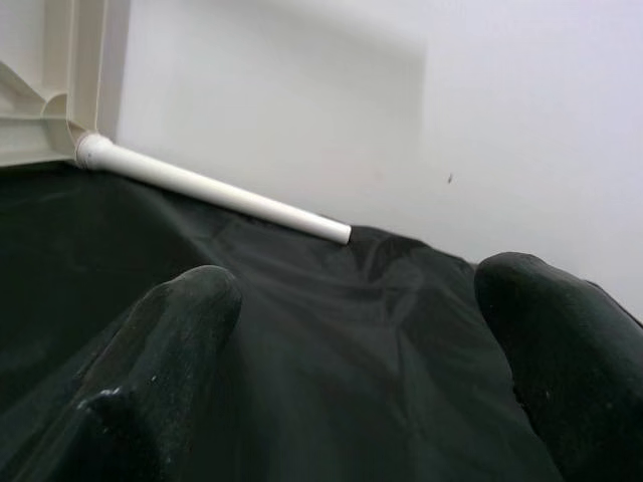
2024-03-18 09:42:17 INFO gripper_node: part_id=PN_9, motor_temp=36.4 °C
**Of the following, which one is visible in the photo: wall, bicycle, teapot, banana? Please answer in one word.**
Wall

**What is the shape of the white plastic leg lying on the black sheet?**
It is a long, slender cylinder.

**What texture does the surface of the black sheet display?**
Wrinkles and soft folds

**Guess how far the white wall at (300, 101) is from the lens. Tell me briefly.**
Approximately 52 centimeters.

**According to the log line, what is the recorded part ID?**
The recorded part ID is PN_9.

